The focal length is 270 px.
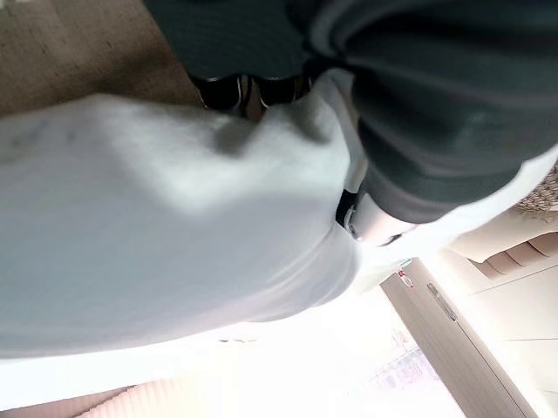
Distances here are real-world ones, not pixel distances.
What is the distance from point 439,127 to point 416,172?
21mm

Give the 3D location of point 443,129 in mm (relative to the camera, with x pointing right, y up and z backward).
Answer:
(43, 26, -74)

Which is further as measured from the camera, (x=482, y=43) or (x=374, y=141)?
(x=374, y=141)

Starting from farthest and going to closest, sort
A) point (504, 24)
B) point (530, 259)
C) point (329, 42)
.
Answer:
point (530, 259) > point (329, 42) > point (504, 24)

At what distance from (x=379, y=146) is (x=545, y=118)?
45 millimetres

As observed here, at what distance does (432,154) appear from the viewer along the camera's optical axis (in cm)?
8.2

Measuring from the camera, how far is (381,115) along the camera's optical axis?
8.4 centimetres

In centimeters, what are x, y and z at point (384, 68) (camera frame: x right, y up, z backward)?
(2.6, 4.1, -7.2)

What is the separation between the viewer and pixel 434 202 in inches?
3.96

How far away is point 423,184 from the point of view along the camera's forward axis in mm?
95

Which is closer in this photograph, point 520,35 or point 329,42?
point 520,35

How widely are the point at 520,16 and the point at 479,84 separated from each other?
1.3 centimetres

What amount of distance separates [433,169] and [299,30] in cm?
5.9

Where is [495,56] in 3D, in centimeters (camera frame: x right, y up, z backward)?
(4.3, 3.5, -5.6)

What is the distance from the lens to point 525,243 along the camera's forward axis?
42.81 inches

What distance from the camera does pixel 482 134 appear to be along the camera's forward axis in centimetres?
7.2

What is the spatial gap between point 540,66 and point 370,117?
0.135 ft

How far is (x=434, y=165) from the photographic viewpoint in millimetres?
86

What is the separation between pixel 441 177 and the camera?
0.297 feet

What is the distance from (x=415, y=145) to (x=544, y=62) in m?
0.033

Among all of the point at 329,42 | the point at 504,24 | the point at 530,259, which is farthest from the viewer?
the point at 530,259

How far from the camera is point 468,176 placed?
3.52 inches

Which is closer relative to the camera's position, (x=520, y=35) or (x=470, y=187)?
(x=520, y=35)
